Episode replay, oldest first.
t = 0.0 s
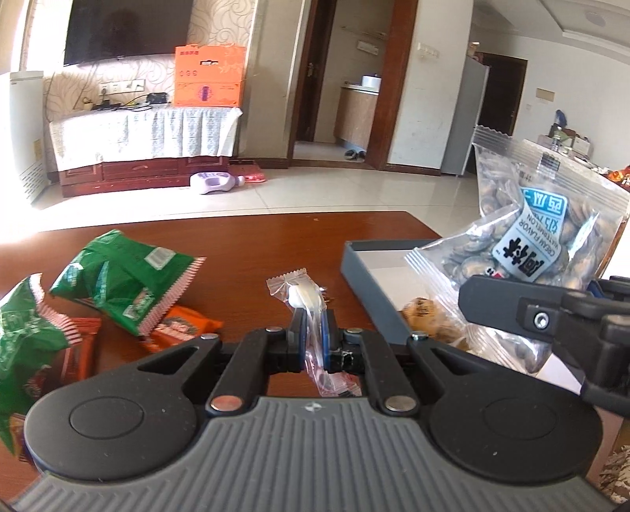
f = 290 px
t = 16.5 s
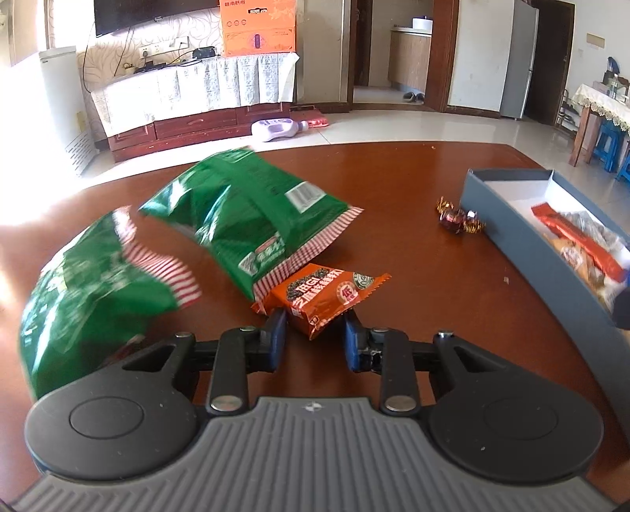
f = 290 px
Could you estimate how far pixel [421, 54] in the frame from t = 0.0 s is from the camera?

85.5 inches

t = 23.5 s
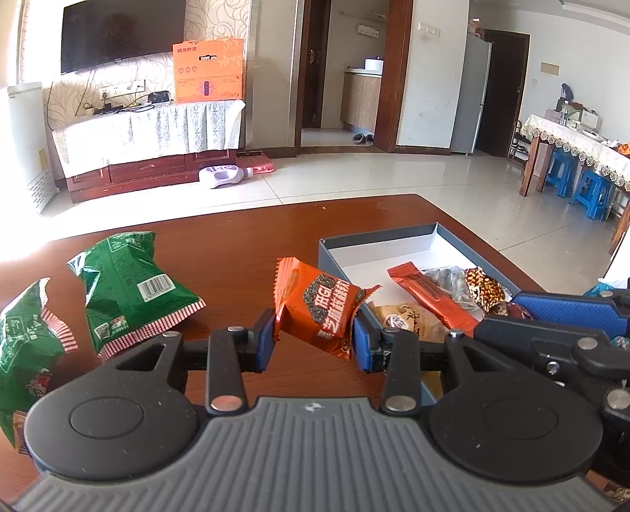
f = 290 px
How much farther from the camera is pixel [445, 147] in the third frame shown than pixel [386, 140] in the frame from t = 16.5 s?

48.3 inches

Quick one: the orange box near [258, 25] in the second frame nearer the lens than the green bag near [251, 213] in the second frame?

No

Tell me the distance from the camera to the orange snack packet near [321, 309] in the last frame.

5.2 inches

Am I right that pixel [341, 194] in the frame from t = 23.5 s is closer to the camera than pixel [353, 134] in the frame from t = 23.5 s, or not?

Yes

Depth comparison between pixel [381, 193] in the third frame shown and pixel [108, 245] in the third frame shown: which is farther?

Pixel [381, 193] in the third frame shown

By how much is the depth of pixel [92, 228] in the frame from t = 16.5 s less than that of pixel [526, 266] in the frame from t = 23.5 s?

40.8 inches

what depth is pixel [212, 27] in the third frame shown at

58.6 inches

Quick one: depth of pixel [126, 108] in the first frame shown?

53.9 inches

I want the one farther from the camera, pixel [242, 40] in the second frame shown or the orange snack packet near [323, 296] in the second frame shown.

Pixel [242, 40] in the second frame shown

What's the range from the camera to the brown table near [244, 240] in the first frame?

15.2 inches

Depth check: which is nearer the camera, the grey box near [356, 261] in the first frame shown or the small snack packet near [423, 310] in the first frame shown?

The small snack packet

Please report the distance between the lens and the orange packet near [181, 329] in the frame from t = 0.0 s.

8.3 inches

